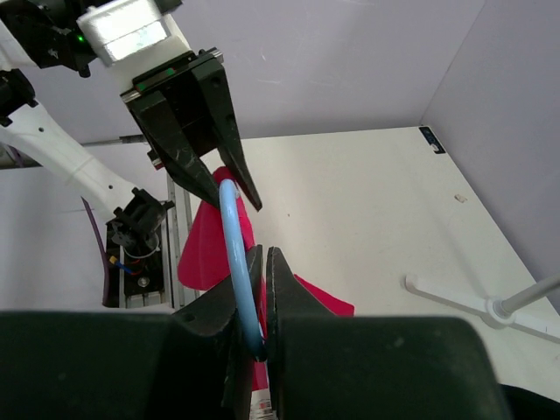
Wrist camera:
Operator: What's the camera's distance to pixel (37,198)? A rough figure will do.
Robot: 28 in
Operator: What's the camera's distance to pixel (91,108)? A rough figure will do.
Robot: 29 in
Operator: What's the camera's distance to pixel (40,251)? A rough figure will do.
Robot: 26 in
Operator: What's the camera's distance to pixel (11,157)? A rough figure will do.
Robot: 30 in
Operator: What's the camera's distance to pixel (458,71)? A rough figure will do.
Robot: 34 in
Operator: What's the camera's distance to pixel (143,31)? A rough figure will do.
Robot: 8 in
